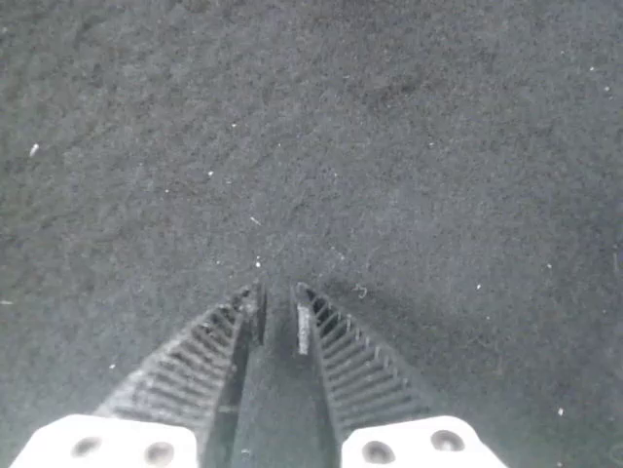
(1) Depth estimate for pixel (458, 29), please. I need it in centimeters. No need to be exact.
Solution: The camera is 16cm from pixel (458, 29).
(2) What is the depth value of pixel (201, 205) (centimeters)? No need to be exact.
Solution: Estimated at 15cm.
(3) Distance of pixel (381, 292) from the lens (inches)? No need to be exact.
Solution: About 6in from the camera.
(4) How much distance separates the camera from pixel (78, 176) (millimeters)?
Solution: I'd say 150mm.
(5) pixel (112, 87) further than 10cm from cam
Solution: yes
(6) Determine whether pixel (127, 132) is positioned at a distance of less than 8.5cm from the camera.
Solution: no
